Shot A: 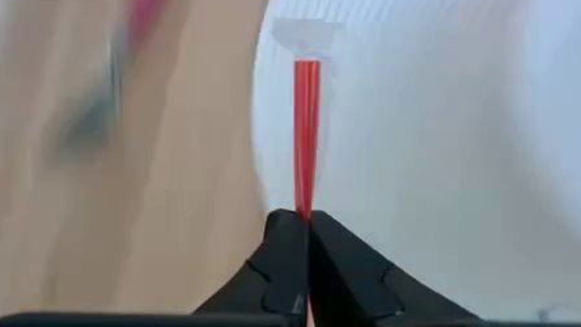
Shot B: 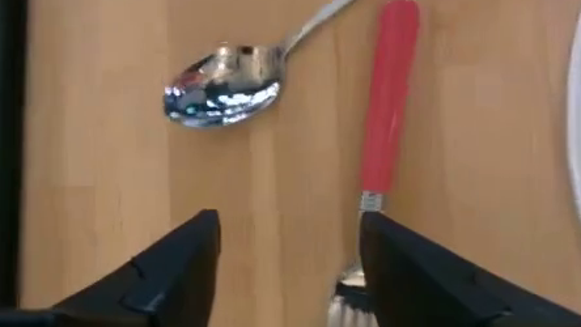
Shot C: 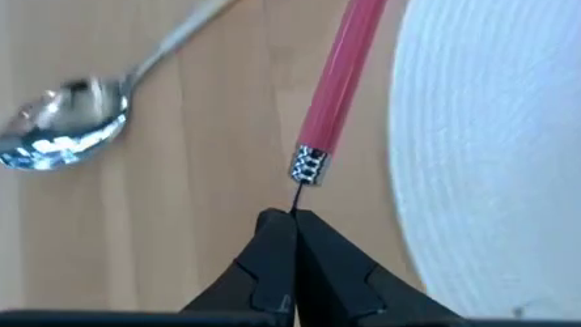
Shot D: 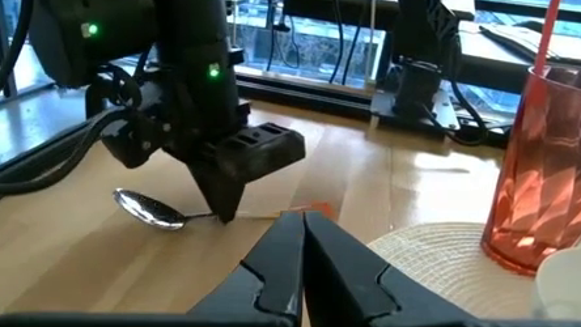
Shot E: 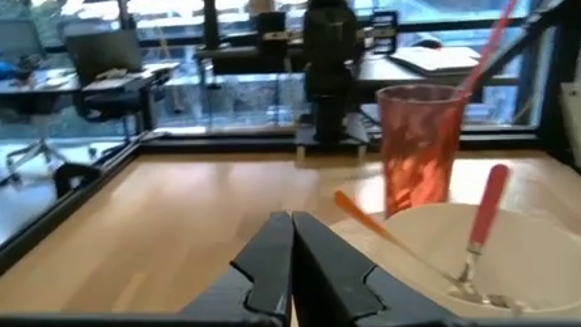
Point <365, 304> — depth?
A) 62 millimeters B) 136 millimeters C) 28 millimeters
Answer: A) 62 millimeters
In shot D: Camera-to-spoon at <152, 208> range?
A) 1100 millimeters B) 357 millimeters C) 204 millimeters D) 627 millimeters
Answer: B) 357 millimeters
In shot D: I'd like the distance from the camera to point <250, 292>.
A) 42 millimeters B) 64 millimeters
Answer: B) 64 millimeters
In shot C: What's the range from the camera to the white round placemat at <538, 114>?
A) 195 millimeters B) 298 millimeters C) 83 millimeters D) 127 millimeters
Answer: A) 195 millimeters
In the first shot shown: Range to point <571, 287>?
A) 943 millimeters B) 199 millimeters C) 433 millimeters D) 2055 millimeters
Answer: B) 199 millimeters
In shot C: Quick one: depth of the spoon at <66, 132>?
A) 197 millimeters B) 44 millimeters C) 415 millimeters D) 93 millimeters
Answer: A) 197 millimeters
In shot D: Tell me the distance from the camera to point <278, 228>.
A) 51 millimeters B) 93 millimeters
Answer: B) 93 millimeters
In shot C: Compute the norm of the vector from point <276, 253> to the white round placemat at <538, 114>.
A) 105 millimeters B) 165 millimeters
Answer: B) 165 millimeters
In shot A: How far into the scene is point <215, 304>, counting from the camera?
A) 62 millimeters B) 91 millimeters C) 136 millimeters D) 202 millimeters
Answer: A) 62 millimeters
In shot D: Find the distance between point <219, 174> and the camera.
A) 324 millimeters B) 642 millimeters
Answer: A) 324 millimeters
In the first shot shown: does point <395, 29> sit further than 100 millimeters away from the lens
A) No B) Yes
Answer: B) Yes
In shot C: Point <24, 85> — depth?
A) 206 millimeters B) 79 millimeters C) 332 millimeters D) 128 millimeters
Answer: A) 206 millimeters
